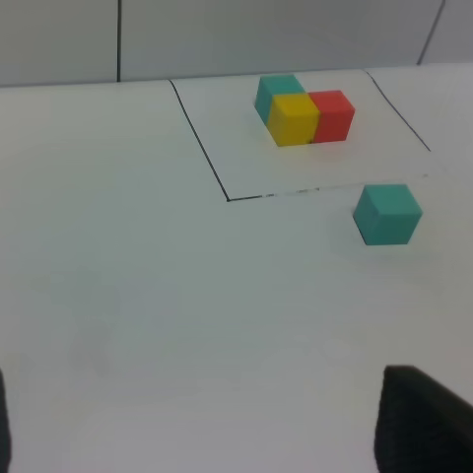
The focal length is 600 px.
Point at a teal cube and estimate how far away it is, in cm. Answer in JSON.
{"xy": [386, 213], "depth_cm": 49.9}
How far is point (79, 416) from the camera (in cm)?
39.4
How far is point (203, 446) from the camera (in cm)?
38.3
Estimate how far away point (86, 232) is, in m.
0.515
